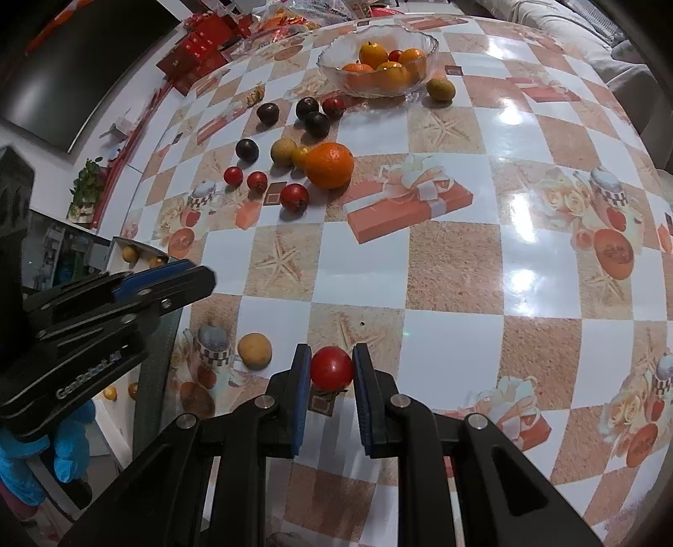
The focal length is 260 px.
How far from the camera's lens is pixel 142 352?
0.078m

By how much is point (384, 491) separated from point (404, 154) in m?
0.259

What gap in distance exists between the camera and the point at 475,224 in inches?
6.16

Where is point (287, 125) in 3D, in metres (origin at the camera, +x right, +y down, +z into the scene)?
(-0.049, -0.181, 0.246)

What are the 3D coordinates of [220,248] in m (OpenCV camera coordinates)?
(-0.108, -0.038, 0.235)

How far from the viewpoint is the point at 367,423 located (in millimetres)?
74

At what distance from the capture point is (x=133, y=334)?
7.6 centimetres

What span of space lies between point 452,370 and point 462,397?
0.064 feet

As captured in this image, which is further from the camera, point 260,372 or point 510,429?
point 260,372

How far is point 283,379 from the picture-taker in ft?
0.316

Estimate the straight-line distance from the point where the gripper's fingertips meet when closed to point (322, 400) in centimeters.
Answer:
5.9

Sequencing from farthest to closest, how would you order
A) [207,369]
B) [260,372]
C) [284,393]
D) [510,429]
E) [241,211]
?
[241,211] > [207,369] > [260,372] > [510,429] > [284,393]

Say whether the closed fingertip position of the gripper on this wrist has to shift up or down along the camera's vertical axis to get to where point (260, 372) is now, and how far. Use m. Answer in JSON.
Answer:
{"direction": "down", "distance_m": 0.031}

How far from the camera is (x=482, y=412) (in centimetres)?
13.0

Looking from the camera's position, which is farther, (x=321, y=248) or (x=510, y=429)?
(x=321, y=248)

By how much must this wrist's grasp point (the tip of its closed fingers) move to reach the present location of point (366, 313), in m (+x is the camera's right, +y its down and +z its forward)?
(0.023, -0.019, 0.042)

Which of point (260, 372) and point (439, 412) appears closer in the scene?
point (439, 412)

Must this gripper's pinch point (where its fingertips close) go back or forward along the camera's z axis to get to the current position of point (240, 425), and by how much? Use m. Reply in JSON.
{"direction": "back", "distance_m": 0.062}

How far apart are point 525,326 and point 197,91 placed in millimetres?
655

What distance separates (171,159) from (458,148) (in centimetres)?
41.7

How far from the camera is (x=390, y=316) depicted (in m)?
0.165

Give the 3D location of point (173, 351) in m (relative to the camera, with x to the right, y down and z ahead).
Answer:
(-0.168, 0.069, 0.234)

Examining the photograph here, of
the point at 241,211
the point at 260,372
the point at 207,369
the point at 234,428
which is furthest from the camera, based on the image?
the point at 241,211

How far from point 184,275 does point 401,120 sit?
21.8 cm

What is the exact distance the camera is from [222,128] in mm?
294

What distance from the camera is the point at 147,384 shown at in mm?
206

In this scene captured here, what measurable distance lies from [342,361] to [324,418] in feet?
0.245
